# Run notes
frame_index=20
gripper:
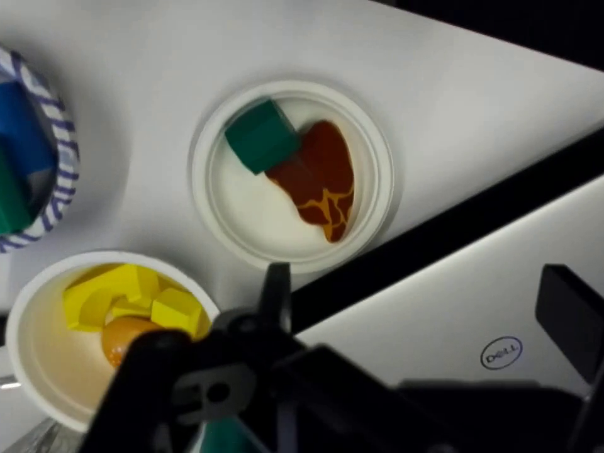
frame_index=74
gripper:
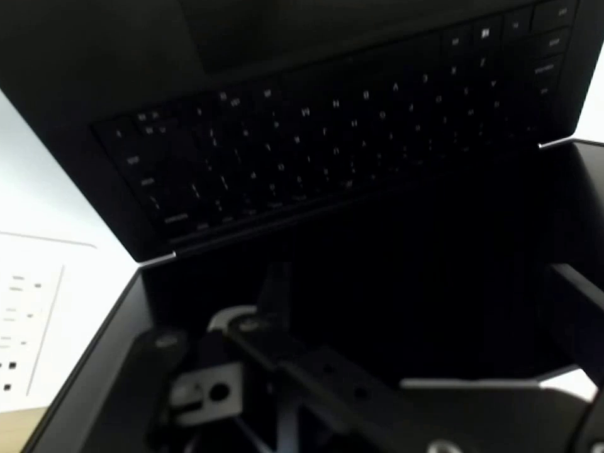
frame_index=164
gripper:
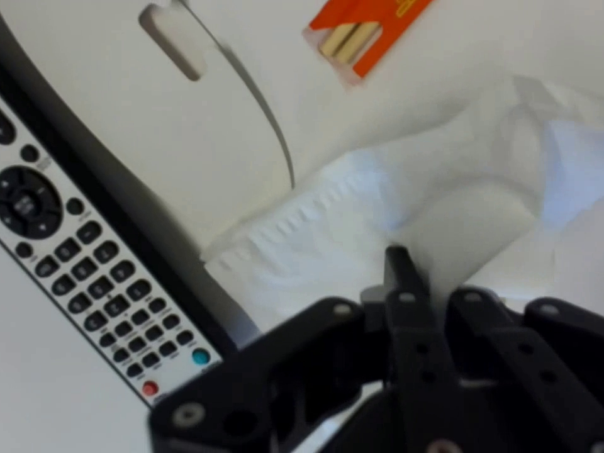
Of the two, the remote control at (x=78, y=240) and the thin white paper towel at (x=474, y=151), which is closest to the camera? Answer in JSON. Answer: {"estimate": "thin white paper towel"}
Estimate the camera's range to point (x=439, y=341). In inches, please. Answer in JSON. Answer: {"estimate_in": 4}
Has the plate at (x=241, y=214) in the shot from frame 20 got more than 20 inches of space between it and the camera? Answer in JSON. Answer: {"estimate": false}
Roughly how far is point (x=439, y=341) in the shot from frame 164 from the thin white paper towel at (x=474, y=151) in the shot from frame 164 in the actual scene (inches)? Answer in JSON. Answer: {"estimate_in": 3}
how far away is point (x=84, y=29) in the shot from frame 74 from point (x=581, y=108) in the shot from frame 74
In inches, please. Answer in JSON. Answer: {"estimate_in": 13}
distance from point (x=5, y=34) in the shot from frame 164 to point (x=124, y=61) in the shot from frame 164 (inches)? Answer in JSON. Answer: {"estimate_in": 2}
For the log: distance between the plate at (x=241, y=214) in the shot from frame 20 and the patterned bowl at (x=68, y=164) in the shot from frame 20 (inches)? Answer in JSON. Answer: {"estimate_in": 5}
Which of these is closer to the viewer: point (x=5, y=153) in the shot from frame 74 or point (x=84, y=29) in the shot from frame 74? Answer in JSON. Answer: {"estimate": "point (x=84, y=29) in the shot from frame 74"}
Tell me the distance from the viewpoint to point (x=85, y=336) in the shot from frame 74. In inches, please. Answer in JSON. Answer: {"estimate_in": 16}
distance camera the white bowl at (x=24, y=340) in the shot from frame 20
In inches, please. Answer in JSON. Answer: {"estimate_in": 13}
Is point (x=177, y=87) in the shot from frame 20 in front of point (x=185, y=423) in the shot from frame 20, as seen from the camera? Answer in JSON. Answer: {"estimate": false}
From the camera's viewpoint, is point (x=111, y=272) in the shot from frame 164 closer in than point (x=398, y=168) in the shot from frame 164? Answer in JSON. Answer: {"estimate": false}
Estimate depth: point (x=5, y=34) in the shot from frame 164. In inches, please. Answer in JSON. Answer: {"estimate_in": 8}
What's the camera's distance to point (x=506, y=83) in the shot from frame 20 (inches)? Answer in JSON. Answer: {"estimate_in": 14}
